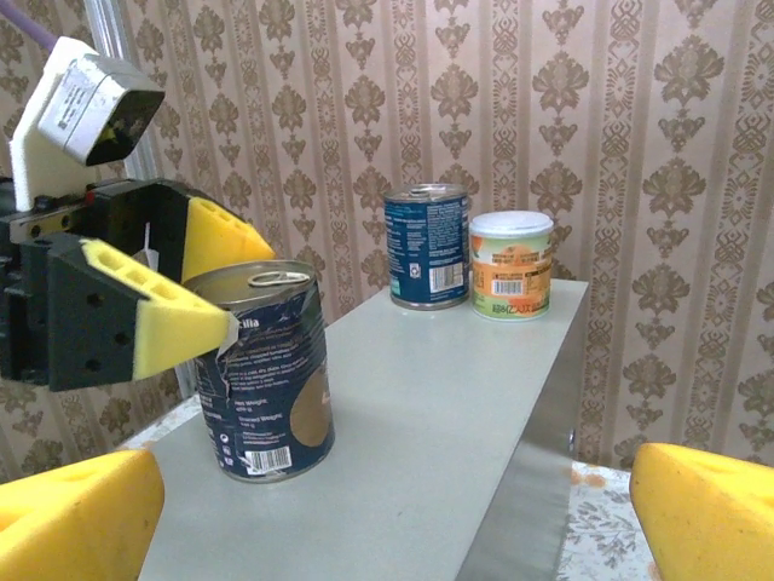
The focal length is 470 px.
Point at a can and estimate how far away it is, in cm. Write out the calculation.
Location: (264, 396)
Edges: (251, 263), (273, 481)
Apparent span = √((273 - 251)² + (481 - 263)²) = 219 px
Physical span ≈ 12.3 cm
Depth = focal length × physical span / apparent span = 470 × 12.3 / 219 = 26.4 cm
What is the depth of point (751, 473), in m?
0.075
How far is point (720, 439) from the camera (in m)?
0.666
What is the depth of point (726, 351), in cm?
62.5
